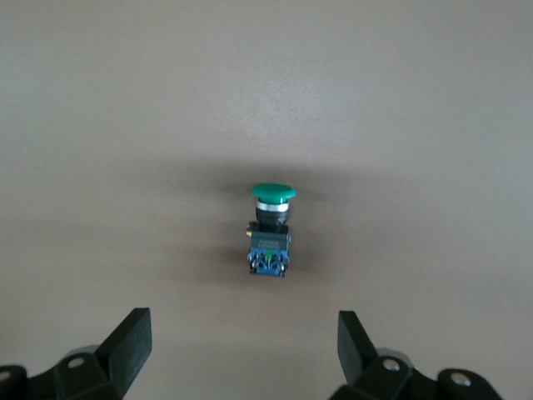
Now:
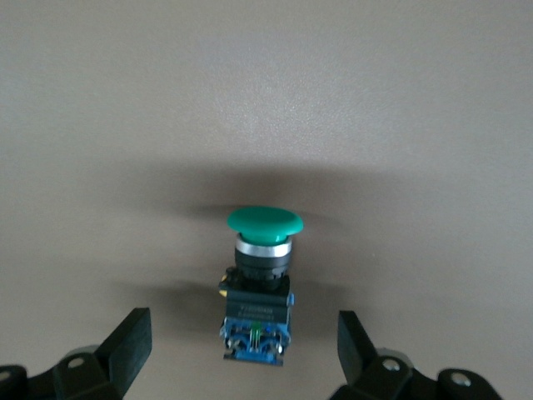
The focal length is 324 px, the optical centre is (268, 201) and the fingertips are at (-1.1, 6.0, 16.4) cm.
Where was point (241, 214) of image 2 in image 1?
[259, 187]
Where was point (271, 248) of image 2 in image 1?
[278, 206]
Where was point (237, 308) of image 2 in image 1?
[258, 242]
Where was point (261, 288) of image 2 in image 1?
[271, 230]
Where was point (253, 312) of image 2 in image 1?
[267, 244]
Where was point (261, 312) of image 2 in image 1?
[272, 244]
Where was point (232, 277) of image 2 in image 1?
[253, 226]
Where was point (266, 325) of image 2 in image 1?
[275, 252]
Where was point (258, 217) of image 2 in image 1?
[270, 189]
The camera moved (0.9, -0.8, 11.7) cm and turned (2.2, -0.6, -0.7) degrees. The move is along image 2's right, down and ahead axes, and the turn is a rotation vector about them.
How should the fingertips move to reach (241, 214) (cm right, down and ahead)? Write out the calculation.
Match in image 1: (259, 187)
Lens distortion: small
Corrected for the turn = (259, 187) rotated by (-2.2, 0.6, 0.7) degrees = (262, 199)
Parallax in x = 262 - 241 = 21 px
Pixels from centre = 262 - 268 = -6 px
Depth = (focal length * move right - pixels from centre * move ahead) / parallax = (324 * 0.9 - (-6) * 11.7) / 21 = (291.6 - (-70.2)) / 21 = 361.8 / 21 = 17.2 cm
Right of the camera = (x - centre x) * depth / focal length = (241 - 268) * 17.2 / 324 = -1.4 cm
Down from the camera = (y - centre y) * depth / focal length = (214 - 201) * 17.2 / 324 = 0.7 cm
Offset = (right, down, depth) - fingertips = (-1.4, 0.7, 17.2) - (-1.1, 6.0, 16.4) = (-0.3, -5.3, 0.8) cm
Between the fingers? no
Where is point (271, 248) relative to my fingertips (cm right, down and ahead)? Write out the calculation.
Match in image 1: (278, 206)
Lens distortion: small
Corrected for the turn = (278, 206) rotated by (-2.2, 0.6, 0.7) degrees = (281, 219)
Parallax in y = 219 - 248 = -29 px
Pixels from centre = 219 - 201 = 18 px
Depth = (focal length * move down - pixels from centre * move ahead) / parallax = (324 * (-0.8) - 18 * 11.7) / (-29) = (-259.2 - 210.6) / (-29) = -469.8 / (-29) = 16.2 cm
Right of the camera = (x - centre x) * depth / focal length = (271 - 268) * 16.2 / 324 = 0.1 cm
Down from the camera = (y - centre y) * depth / focal length = (248 - 201) * 16.2 / 324 = 2.4 cm
Offset = (right, down, depth) - fingertips = (0.1, 2.4, 16.2) - (-1.1, 6.0, 16.4) = (1.2, -3.6, -0.2) cm
Between the fingers? no
